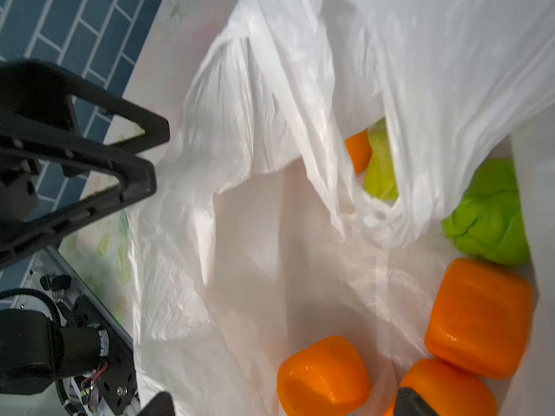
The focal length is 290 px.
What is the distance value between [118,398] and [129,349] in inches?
2.38

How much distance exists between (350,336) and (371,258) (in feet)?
0.231

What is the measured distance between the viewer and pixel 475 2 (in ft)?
0.293

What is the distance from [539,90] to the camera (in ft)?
0.293

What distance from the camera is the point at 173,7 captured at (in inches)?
23.58

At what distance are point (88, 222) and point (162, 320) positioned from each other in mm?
85

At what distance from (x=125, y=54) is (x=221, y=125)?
1.950 ft

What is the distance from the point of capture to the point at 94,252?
0.512 metres

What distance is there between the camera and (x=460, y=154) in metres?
0.105

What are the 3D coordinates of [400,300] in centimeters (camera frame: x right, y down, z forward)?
(10.8, 7.6, 25.1)

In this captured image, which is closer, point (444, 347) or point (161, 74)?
point (444, 347)

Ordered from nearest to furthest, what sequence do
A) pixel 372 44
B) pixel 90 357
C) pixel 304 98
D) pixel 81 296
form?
pixel 372 44
pixel 304 98
pixel 90 357
pixel 81 296

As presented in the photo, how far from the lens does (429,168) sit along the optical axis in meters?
0.110

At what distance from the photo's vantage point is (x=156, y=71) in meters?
0.571

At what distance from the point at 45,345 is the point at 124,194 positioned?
0.317 metres

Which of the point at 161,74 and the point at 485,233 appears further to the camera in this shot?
the point at 161,74

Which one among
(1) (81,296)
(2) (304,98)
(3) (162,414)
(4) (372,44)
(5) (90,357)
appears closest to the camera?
(3) (162,414)

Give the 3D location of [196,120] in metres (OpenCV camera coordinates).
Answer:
(-0.047, -0.047, 0.175)

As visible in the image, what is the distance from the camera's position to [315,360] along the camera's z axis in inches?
8.77

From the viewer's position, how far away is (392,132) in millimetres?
112

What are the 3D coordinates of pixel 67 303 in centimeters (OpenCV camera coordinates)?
(-37.4, 16.0, 50.2)

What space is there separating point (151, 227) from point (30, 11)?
55.1 centimetres
